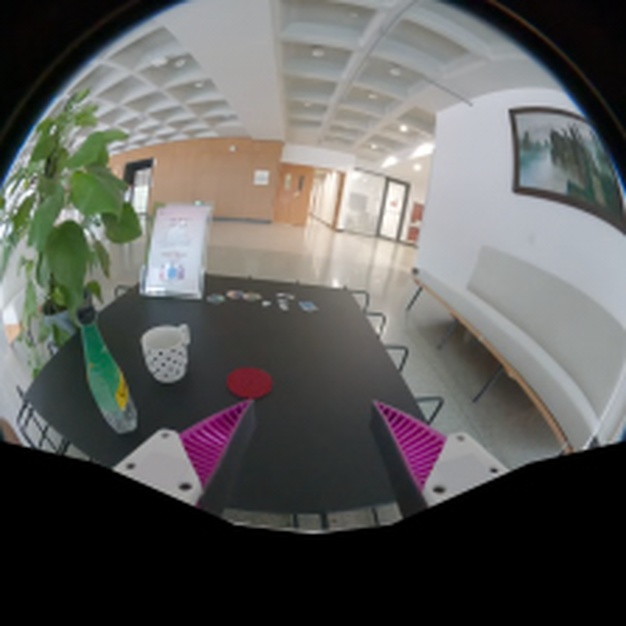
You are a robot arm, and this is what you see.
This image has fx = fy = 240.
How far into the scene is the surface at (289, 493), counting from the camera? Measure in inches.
10.1 inches from the camera.

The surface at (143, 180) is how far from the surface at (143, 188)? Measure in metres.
Looks like 0.289 metres.

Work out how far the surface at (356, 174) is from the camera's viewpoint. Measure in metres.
5.979 metres.

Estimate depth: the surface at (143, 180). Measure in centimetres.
It's 508.9 centimetres away.

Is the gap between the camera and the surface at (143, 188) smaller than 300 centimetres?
No

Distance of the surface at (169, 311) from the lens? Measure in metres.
The camera is 0.640 metres from the surface at (169, 311).

